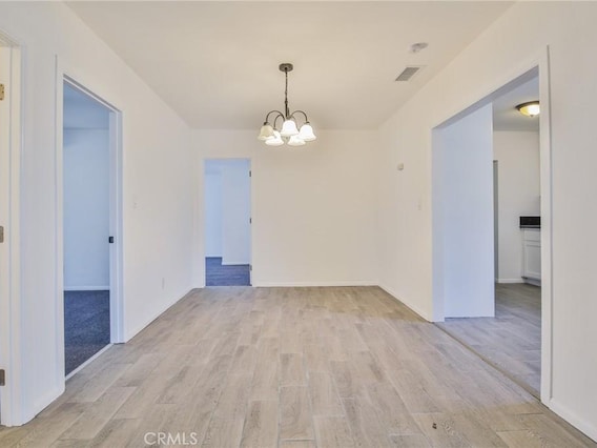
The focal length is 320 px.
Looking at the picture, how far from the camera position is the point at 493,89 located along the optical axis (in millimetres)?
2391

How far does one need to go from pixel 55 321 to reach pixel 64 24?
75.8 inches

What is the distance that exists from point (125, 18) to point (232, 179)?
231 inches

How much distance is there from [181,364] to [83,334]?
1360 mm

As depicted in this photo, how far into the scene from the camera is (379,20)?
2.31m

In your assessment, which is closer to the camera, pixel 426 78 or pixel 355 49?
pixel 355 49

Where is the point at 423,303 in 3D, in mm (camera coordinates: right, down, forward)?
(1413, 902, 3670)

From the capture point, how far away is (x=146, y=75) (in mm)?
3160

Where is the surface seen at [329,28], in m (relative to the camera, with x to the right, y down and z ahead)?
(0.23, -1.46, 2.40)

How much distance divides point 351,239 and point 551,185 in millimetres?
3512

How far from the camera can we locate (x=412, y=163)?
3.94 meters

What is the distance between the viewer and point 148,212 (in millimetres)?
3449

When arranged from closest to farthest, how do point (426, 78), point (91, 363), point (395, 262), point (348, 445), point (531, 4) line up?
point (348, 445), point (531, 4), point (91, 363), point (426, 78), point (395, 262)

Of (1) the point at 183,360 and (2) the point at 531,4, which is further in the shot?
(1) the point at 183,360

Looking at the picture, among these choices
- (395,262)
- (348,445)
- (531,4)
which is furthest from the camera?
(395,262)

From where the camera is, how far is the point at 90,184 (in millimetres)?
5038

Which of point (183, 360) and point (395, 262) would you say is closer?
point (183, 360)

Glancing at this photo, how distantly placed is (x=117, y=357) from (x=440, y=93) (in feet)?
12.4

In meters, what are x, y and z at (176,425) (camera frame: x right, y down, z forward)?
(-0.67, 1.09, 1.73)

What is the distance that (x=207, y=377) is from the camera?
2.27 metres

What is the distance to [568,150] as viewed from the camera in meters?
1.78

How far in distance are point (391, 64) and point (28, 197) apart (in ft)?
9.83

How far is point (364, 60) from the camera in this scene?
9.55 ft
